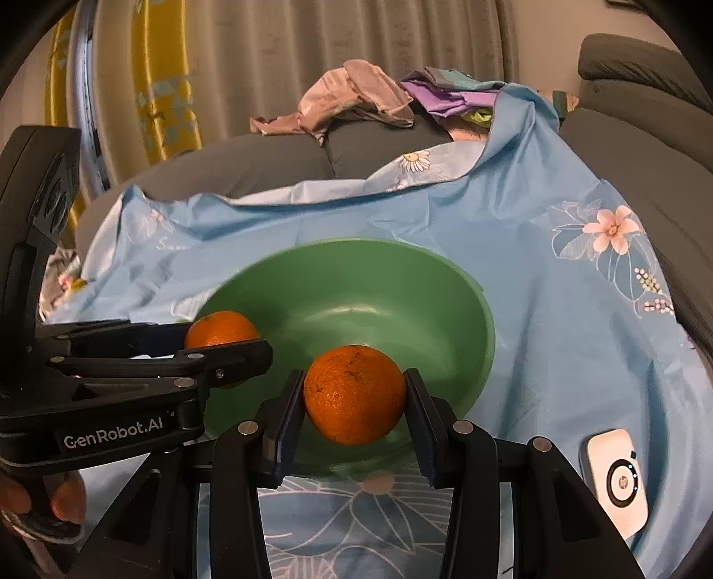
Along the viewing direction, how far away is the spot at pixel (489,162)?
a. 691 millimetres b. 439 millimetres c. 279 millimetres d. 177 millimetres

b.

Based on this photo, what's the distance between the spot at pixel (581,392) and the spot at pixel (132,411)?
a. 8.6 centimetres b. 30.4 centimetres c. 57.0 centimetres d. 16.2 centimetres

b.

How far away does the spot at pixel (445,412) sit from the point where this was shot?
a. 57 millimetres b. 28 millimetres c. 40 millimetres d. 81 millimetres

d.

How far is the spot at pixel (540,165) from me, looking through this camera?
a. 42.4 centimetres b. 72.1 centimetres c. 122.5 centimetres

a.

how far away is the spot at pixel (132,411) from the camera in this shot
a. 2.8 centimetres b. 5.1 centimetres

b.

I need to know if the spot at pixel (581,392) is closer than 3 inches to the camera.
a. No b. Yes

a.

